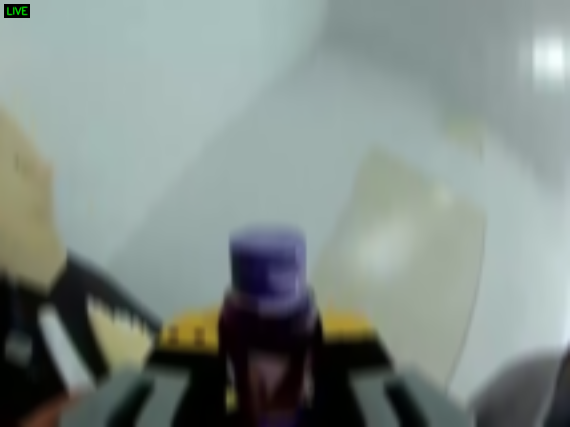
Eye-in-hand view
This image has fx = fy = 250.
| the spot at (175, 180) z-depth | 768 mm |
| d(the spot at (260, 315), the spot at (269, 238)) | 28 mm |
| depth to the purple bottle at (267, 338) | 81 mm |
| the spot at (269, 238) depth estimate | 92 mm |
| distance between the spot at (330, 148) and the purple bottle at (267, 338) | 865 mm |
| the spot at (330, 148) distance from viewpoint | 881 mm |
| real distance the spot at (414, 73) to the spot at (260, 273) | 1628 mm |
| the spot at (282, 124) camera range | 905 mm |
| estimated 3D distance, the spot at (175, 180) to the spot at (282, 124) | 442 mm |
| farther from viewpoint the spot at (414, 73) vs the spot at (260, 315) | The spot at (414, 73) |
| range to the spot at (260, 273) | 83 mm |
